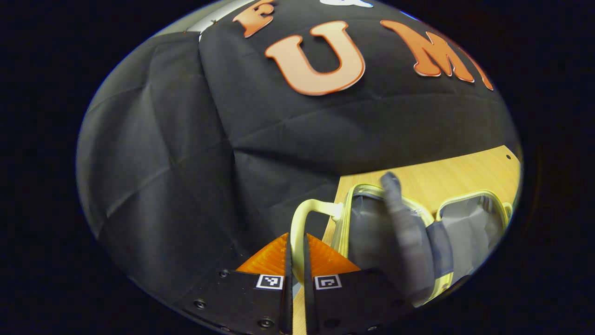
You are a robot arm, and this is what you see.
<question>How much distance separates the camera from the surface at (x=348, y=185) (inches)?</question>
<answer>About 23.9 in.</answer>
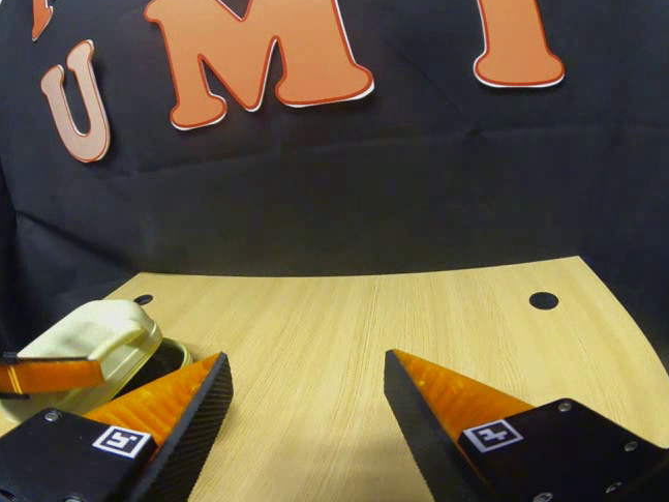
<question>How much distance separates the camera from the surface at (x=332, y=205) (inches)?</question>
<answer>About 22.4 in.</answer>
